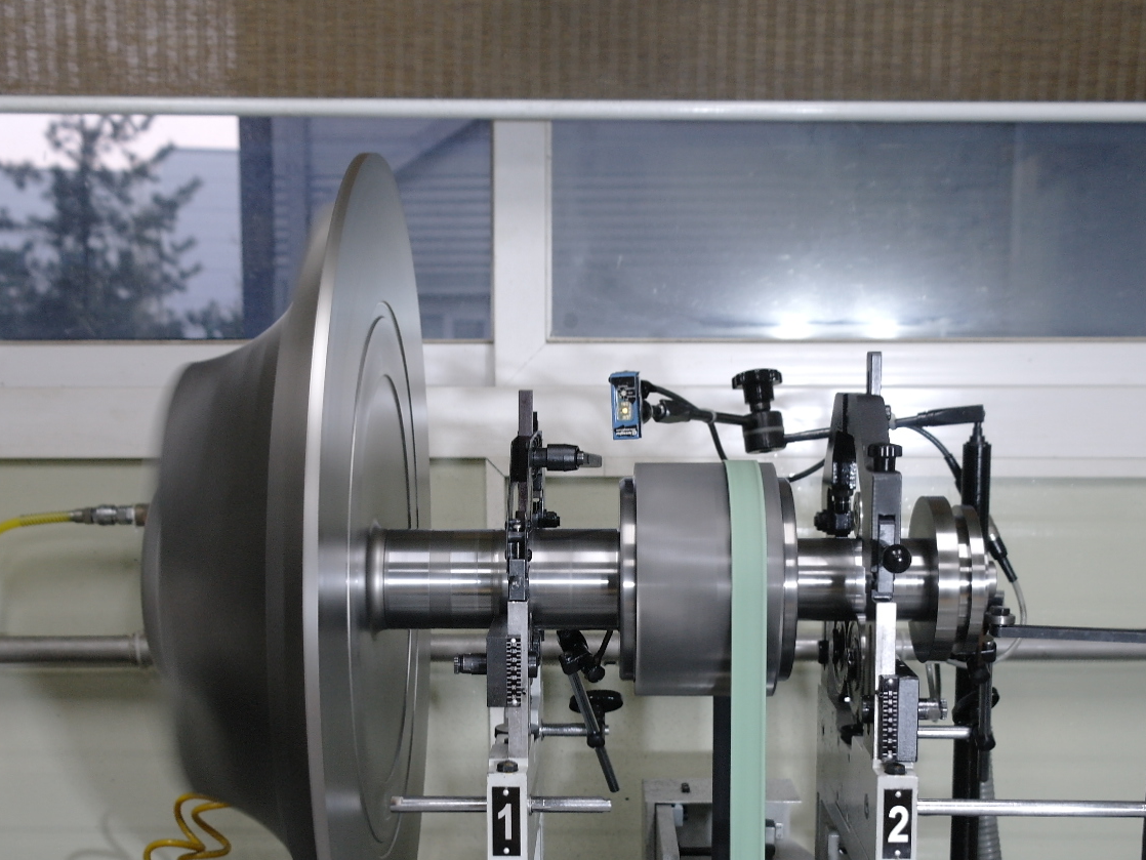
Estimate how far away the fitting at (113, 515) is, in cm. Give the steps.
Edge pixels: (68, 514), (147, 514)
Actual size: about 9.5 cm
Size in the image = 147 - 68 = 79 px
Focal length: about 1580 px
Distance from the camera = focal length * actual size / size in the image = 1580 * 9.5 / 79 = 190.0 cm
